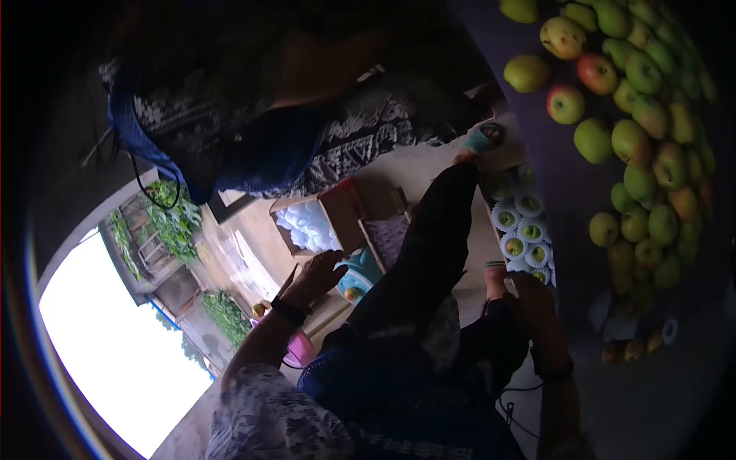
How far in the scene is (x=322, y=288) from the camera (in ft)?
1.366

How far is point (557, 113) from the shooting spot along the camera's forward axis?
0.795ft

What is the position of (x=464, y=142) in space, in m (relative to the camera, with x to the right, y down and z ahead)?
(0.252, -0.325, 0.725)

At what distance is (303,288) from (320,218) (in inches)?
29.01

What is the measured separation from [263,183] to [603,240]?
0.676m

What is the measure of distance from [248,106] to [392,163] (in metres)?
0.763

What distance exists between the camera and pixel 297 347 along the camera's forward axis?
1.018 m

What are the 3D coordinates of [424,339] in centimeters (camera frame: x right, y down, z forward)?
(5.5, 16.0, 34.5)

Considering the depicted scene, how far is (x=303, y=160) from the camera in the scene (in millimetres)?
431

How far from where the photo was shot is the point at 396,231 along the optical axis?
0.752 m

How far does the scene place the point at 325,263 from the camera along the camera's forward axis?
0.425 meters

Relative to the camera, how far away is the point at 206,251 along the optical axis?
3.720 meters

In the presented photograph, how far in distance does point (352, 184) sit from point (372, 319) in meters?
0.802

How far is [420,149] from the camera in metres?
0.876

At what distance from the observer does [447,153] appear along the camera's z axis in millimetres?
782

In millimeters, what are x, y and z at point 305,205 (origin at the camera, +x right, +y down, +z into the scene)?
(-388, -149, 1022)
